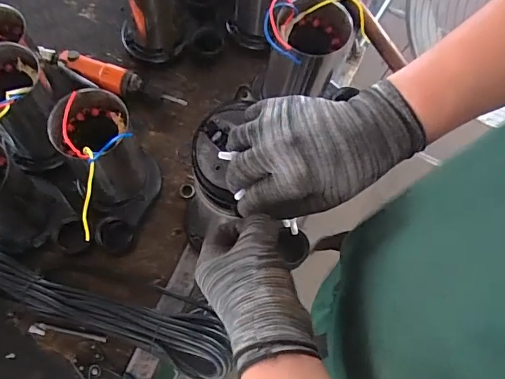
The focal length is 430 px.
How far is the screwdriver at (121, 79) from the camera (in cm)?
69.7
